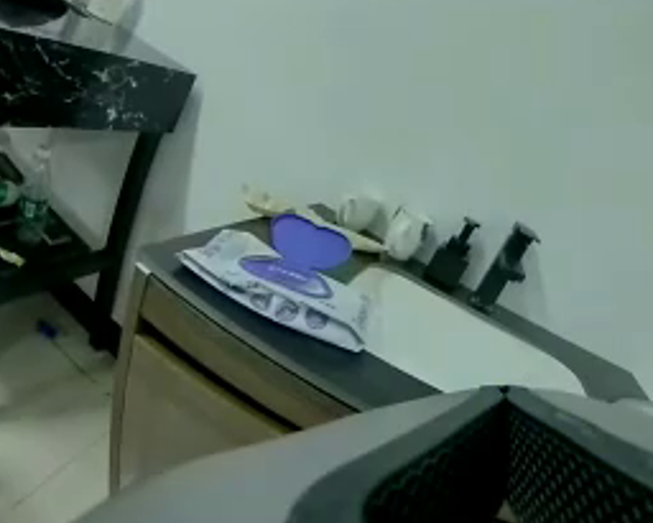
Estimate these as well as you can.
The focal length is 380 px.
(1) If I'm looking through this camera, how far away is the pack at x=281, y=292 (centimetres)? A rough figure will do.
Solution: 43 cm or so.
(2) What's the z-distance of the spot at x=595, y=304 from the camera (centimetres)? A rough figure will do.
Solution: 67 cm.
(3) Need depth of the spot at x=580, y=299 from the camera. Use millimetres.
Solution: 677 mm or so.
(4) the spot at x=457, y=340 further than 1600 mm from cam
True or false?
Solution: False.
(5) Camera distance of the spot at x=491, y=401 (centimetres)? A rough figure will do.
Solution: About 10 cm.
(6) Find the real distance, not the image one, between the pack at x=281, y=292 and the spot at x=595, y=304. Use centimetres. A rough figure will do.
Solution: Looks like 64 cm.
